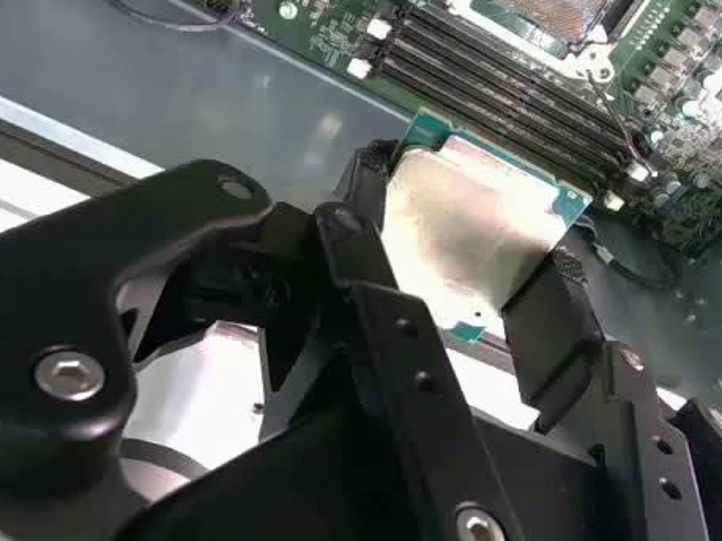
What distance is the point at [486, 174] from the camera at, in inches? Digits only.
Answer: 5.8
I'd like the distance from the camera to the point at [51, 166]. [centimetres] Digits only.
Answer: 17.9
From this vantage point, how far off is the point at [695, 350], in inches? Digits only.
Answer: 10.7
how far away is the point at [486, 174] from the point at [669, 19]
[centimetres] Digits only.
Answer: 19.2
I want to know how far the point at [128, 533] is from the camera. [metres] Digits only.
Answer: 0.063
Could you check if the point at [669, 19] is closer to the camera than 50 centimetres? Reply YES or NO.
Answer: YES
